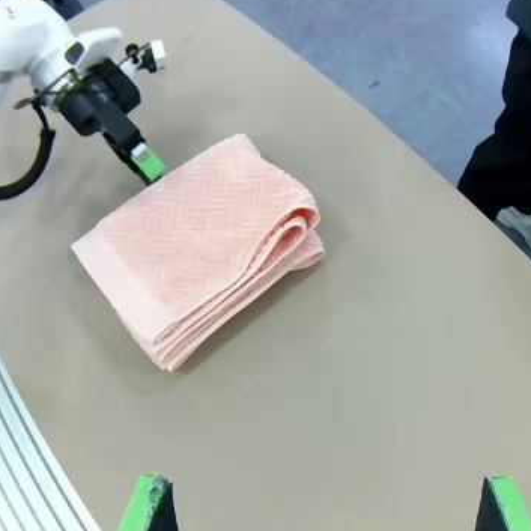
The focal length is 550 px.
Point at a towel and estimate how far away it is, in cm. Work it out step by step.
Pixel: (196, 247)
Opposite edges: (117, 310), (293, 177)
Span in pixels = √((293 − 117)² + (310 − 177)²) = 221 px
True span ≈ 24.6 cm
Distance from the camera = focal length × true span ÷ span in pixels = 550 × 24.6 ÷ 221 = 61.2 cm
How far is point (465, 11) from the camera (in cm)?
202.4
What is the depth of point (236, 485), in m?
0.567
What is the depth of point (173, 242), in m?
0.598
